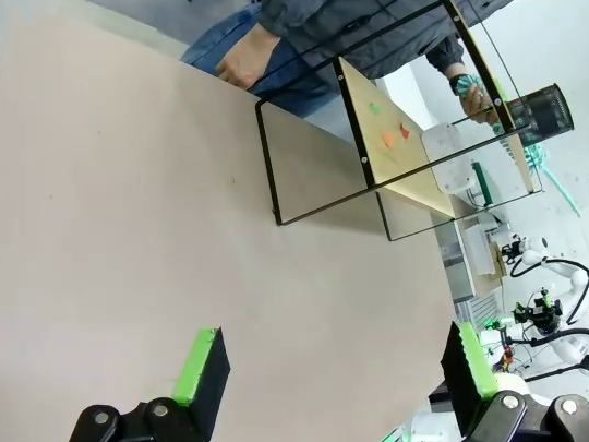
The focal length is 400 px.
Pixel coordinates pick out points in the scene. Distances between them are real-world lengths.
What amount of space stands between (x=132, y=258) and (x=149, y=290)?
3.6 centimetres

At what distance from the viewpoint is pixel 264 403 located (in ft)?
1.405

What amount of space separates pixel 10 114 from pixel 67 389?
9.79 inches

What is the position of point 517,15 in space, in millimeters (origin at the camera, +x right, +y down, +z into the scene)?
(1593, -1474, 2245)

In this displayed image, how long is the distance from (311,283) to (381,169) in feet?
0.658

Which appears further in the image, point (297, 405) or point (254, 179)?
point (254, 179)

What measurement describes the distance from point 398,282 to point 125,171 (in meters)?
0.645

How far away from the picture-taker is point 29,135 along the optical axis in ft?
0.993

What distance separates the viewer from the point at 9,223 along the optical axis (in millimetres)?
267

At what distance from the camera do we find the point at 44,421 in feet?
0.768

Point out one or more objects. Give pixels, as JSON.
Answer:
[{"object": "shelf", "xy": [412, 169]}]

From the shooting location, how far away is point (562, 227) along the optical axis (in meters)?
2.891

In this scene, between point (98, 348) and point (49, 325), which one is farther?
point (98, 348)

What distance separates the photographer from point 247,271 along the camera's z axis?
0.483 metres

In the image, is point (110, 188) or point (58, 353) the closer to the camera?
point (58, 353)

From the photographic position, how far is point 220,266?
0.451 metres

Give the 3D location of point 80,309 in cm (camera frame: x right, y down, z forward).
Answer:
(-18.3, 7.5, 29.8)

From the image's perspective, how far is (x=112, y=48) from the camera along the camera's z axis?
1.354ft
